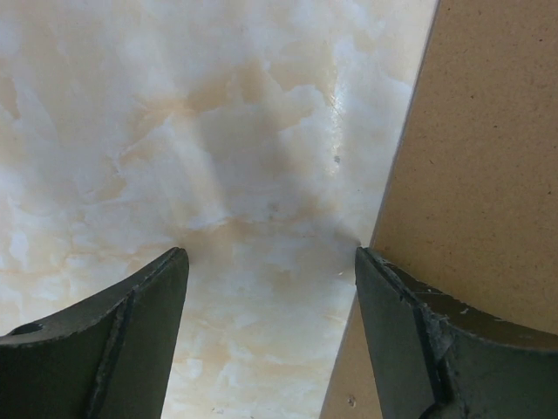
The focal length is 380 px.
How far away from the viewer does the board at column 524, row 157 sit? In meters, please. It's roughly 0.131 m from the lens.
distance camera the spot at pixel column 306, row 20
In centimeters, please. It's about 12.0 cm away.
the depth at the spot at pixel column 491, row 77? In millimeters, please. 124 mm from the camera.
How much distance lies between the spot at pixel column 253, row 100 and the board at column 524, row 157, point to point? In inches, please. Roughly 3.8 in in a straight line.
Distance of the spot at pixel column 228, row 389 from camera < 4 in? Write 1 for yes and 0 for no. 0
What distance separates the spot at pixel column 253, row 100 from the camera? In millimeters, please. 130 mm from the camera.
